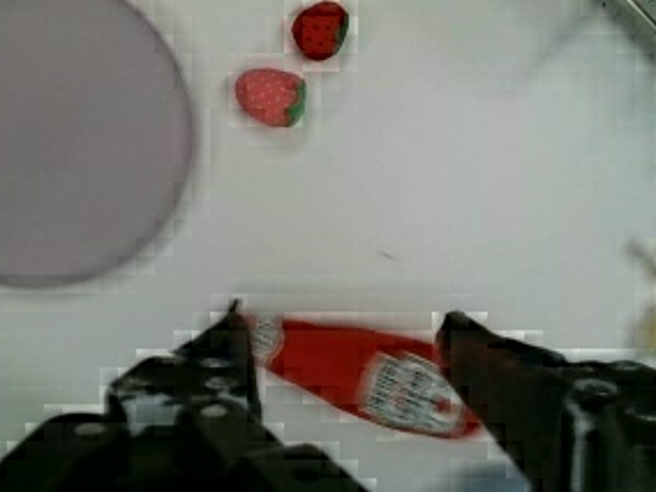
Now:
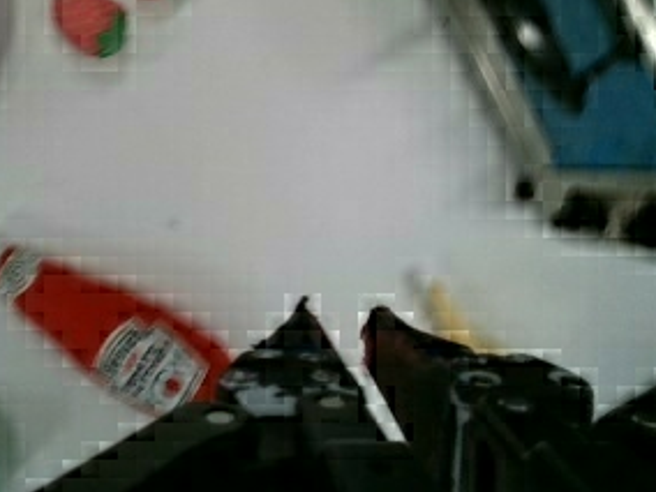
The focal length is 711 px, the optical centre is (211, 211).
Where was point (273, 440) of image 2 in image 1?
on the gripper
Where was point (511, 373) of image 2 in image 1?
on the gripper
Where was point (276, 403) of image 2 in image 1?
on the gripper
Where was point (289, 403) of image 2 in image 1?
on the gripper
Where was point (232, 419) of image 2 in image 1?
on the gripper
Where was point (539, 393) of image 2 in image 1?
on the gripper
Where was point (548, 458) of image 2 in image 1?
on the gripper
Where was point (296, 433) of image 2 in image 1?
on the gripper
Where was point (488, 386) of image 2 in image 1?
on the gripper
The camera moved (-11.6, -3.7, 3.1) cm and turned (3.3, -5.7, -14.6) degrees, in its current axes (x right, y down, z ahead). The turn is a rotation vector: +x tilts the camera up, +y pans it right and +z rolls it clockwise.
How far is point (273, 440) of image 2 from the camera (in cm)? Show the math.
Same point in image 1: it moves with the camera, so can't triangulate
Depth ≈ 10.1 cm
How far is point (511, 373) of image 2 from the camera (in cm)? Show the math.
Same point in image 1: it moves with the camera, so can't triangulate
Depth ≈ 12.8 cm
